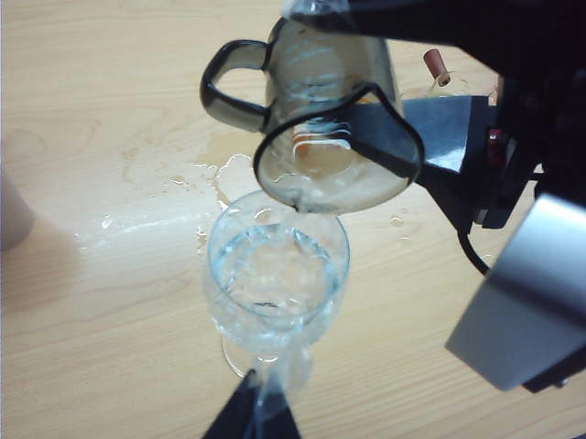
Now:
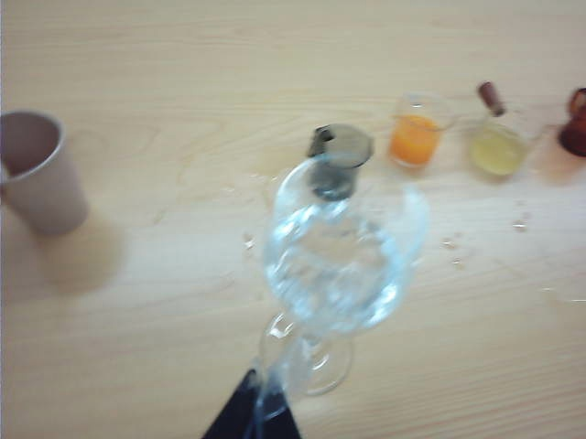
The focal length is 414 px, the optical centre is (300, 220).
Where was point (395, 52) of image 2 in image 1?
hidden
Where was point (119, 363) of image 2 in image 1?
[84, 373]
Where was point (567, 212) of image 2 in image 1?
hidden
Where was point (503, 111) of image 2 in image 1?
[448, 80]
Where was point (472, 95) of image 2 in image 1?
[417, 62]
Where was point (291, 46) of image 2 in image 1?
[232, 15]
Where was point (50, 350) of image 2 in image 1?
[15, 367]
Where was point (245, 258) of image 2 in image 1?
[200, 255]
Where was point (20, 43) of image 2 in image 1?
out of view
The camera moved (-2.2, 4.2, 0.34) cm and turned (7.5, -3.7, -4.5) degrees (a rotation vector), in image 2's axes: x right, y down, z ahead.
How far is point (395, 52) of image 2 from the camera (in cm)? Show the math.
Match in image 1: hidden, so can't triangulate
Depth by eye ≈ 58.2 cm
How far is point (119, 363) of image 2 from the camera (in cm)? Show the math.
Match in image 1: (84, 373)
Lens distortion: small
With the camera's turn undone = (84, 373) rotated by (-7.5, 3.7, 4.5) degrees = (93, 414)
Parallax in y = 414 - 363 = 51 px
Pixels from centre = 414 - 220 = 194 px
Depth = (focal length × move down - pixels from centre × move ahead) / parallax = (414 × 4.2 - 194 × 0.34) / 51 = (1738.8 - 65.96) / 51 = 1672.84 / 51 = 32.8 cm
